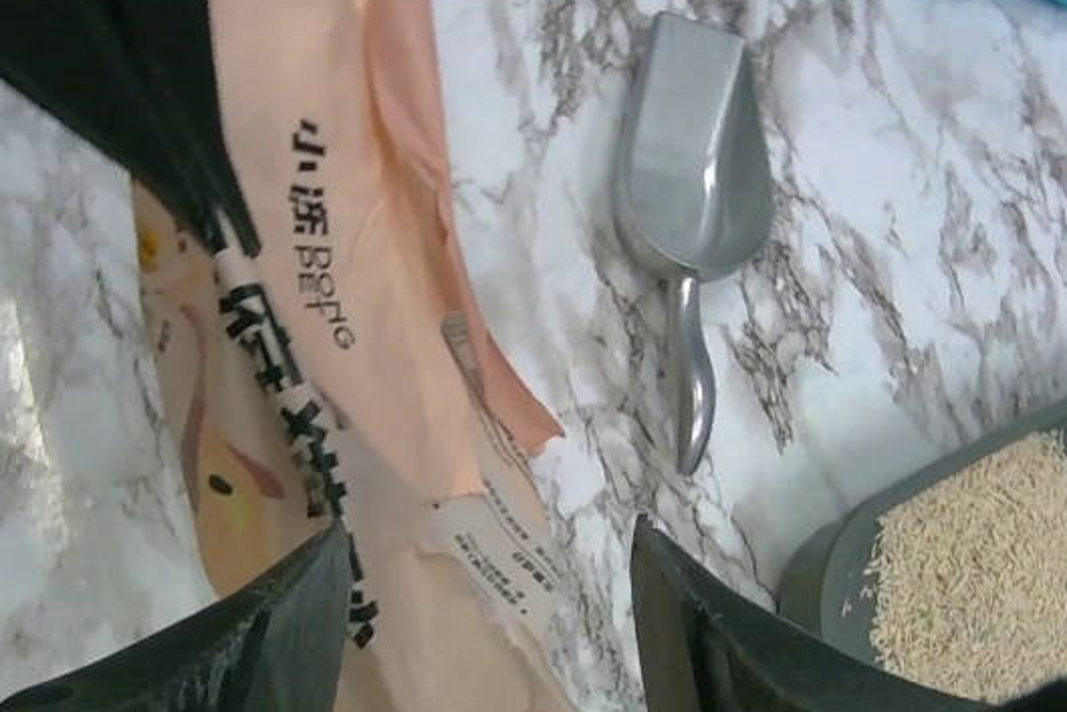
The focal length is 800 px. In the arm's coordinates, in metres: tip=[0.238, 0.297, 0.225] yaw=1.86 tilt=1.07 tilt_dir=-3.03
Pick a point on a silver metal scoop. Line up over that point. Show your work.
Silver metal scoop: at (692, 176)
Where the gripper would land: (439, 555)
Offset right in the image ≈ 0.166 m
Offset up in the image ≈ 0.202 m
Image right, in the arm's axes = (cos(yaw), sin(yaw)) = (cos(1.86), sin(1.86)) = (-0.285, 0.958)
Image up, in the arm's axes = (-sin(yaw), cos(yaw)) = (-0.958, -0.285)
Move = offset right × image right + offset up × image up = 0.166 × (-0.285, 0.958) + 0.202 × (-0.958, -0.285) = (-0.241, 0.101) m
New position = tip + move = (0.238, 0.297) + (-0.241, 0.101) = (-0.003, 0.398) m
Distance to move = √((-0.241)² + 0.101²) = 0.261 m
Lined up to begin with (within 0.02 m)? 0.261 ≥ 0.02, so no
